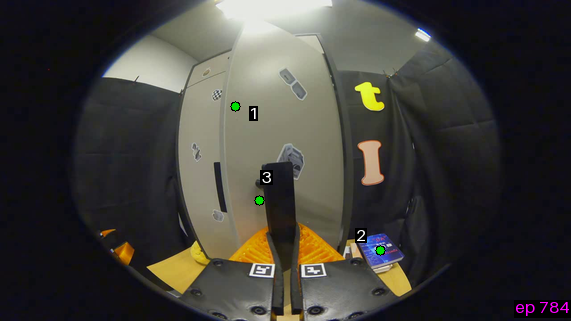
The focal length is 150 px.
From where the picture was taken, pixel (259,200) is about 146 millimeters away.
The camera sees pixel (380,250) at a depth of 197 millimeters.
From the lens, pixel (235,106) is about 147 millimeters away.
